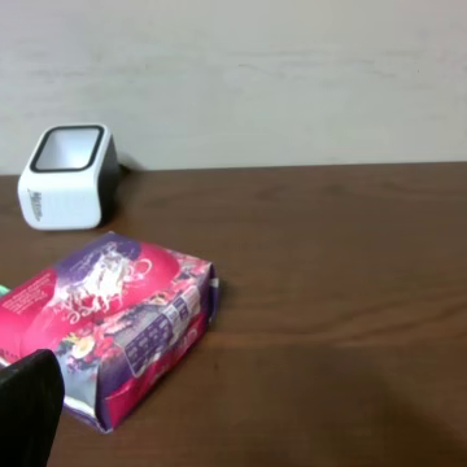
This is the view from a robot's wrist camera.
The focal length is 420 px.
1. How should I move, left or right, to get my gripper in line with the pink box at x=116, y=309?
Left, no doubt.
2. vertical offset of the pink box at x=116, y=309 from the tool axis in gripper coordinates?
It's 9.2cm down.
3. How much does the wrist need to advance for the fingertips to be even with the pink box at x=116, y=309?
16.1cm from the fingertips.
